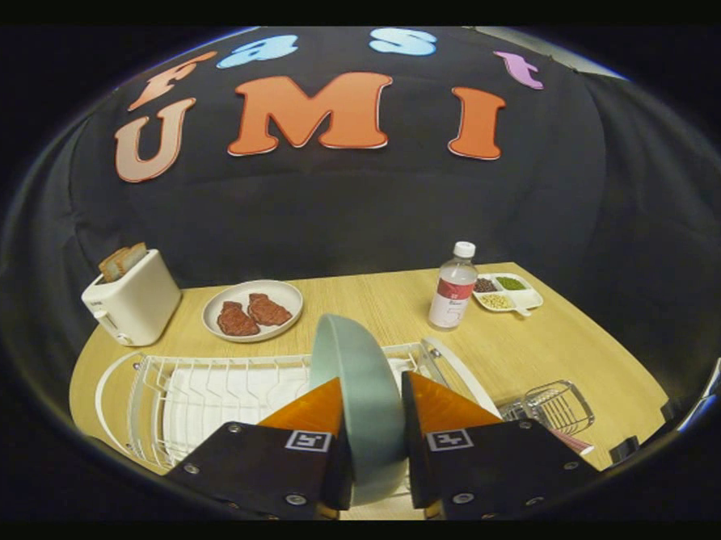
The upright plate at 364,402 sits 98mm from the camera.
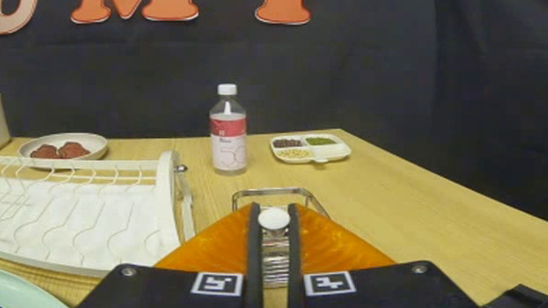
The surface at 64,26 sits 578mm from the camera.
